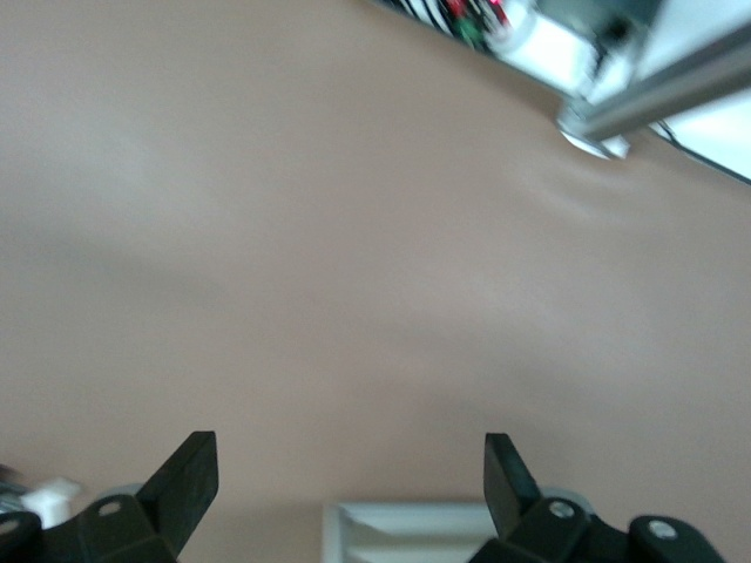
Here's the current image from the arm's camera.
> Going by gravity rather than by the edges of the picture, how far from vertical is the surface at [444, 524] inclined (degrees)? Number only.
58
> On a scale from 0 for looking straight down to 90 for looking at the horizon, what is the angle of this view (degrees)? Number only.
8
